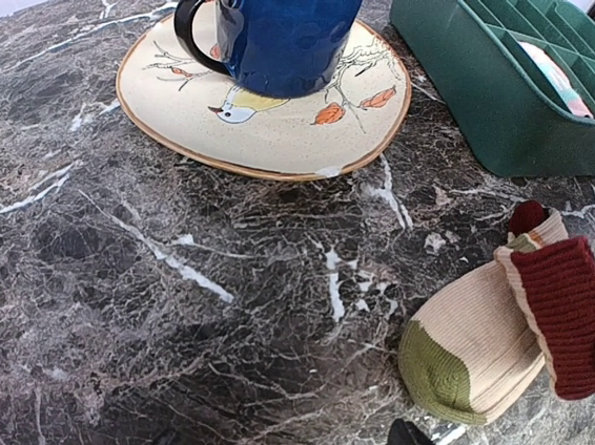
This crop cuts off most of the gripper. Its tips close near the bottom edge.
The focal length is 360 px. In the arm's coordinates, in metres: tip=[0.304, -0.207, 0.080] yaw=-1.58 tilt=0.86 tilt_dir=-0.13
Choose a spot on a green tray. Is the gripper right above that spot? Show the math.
Green tray: pixel (519, 130)
Spot straight below the gripper: (267, 429)
Error right in the image ~ 0.155 m
Error up in the image ~ 0.155 m
Image right, in the arm's axes = (cos(yaw), sin(yaw)) = (cos(-1.58), sin(-1.58)) = (-0.009, -1.000)
Image up, in the arm's axes = (-sin(yaw), cos(yaw)) = (1.000, -0.009)
Move = error right * image right + error up * image up = 0.155 * (-0.009, -1.000) + 0.155 * (1.000, -0.009) = (0.154, -0.156) m
Target = tip + move = (0.304, -0.207) + (0.154, -0.156) = (0.458, -0.363) m
Length of the move = sqrt(0.154**2 + (-0.156)**2) = 0.219 m
Lined up (within 0.02 m)? 0.219 >= 0.02, so no
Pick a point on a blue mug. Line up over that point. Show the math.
Blue mug: pixel (282, 46)
Spot straight below the gripper: (267, 429)
Error right in the image ~ 0.003 m
Error up in the image ~ 0.190 m
Image right, in the arm's axes = (cos(yaw), sin(yaw)) = (cos(-1.58), sin(-1.58)) = (-0.009, -1.000)
Image up, in the arm's axes = (-sin(yaw), cos(yaw)) = (1.000, -0.009)
Move = error right * image right + error up * image up = 0.003 * (-0.009, -1.000) + 0.190 * (1.000, -0.009) = (0.190, -0.005) m
Target = tip + move = (0.304, -0.207) + (0.190, -0.005) = (0.494, -0.212) m
Length of the move = sqrt(0.190**2 + (-0.005)**2) = 0.190 m
Lined up already (within 0.02 m)? 0.190 >= 0.02, so no
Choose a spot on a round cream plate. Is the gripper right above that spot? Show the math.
Round cream plate: pixel (326, 133)
Spot straight below the gripper: (267, 429)
Error right in the image ~ 0.035 m
Error up in the image ~ 0.166 m
Image right, in the arm's axes = (cos(yaw), sin(yaw)) = (cos(-1.58), sin(-1.58)) = (-0.009, -1.000)
Image up, in the arm's axes = (-sin(yaw), cos(yaw)) = (1.000, -0.009)
Move = error right * image right + error up * image up = 0.035 * (-0.009, -1.000) + 0.166 * (1.000, -0.009) = (0.166, -0.036) m
Target = tip + move = (0.304, -0.207) + (0.166, -0.036) = (0.470, -0.243) m
Length of the move = sqrt(0.166**2 + (-0.036)**2) = 0.170 m
Lined up (within 0.02 m)? 0.170 >= 0.02, so no
